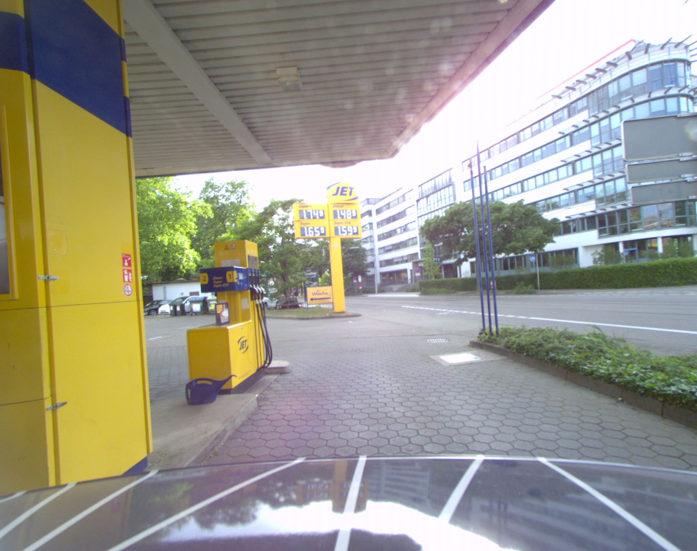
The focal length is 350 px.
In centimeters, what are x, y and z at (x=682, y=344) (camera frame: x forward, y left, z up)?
(794, -804, -164)

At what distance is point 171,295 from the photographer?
36.9 metres

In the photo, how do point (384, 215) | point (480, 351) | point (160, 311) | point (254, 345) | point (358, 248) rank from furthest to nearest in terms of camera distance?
point (384, 215), point (358, 248), point (160, 311), point (480, 351), point (254, 345)

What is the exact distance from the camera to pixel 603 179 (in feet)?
110

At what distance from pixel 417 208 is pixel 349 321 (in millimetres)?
51839

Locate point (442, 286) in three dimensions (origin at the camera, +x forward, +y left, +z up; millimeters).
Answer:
(46621, -12888, -1478)

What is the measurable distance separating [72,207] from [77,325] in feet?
2.50

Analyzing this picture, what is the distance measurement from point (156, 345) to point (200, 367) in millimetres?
10265

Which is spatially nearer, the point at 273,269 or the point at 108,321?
the point at 108,321

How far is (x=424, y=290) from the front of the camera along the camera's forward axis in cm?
4301

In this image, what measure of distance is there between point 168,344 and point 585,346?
13531 millimetres

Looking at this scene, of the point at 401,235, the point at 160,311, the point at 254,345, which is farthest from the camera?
the point at 401,235

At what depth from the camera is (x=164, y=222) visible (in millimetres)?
36323

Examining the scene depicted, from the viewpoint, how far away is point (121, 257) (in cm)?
274

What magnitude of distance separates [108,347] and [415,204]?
67.3m

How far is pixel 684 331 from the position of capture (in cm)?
923

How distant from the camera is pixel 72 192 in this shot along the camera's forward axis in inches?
92.5

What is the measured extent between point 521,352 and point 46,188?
22.3ft

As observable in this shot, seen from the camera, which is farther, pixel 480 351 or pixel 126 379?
pixel 480 351

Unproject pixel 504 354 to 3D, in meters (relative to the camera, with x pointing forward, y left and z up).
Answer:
(6.91, -3.20, -1.61)

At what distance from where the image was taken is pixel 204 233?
5812 centimetres

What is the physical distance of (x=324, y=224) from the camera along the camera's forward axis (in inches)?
818

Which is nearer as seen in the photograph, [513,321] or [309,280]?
[513,321]
